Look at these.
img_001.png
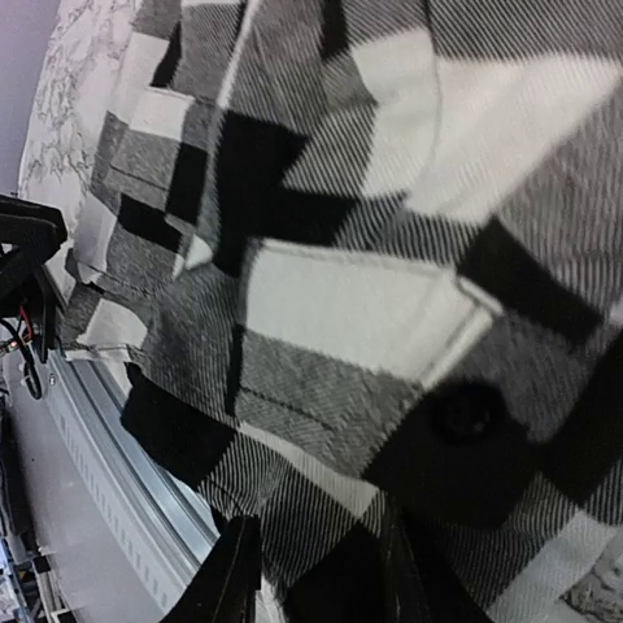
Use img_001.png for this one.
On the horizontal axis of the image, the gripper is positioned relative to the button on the left.
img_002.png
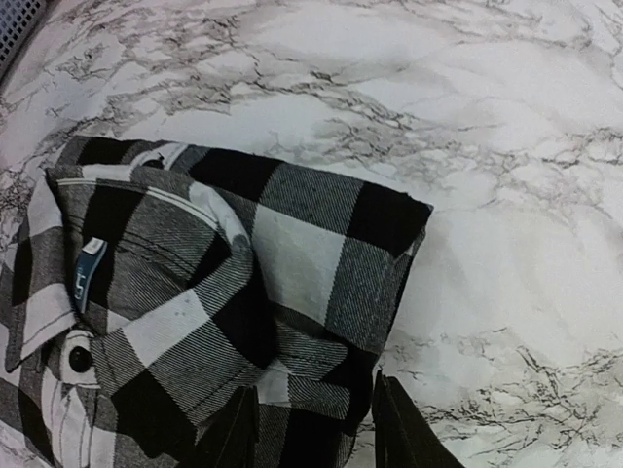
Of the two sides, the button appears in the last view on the left.
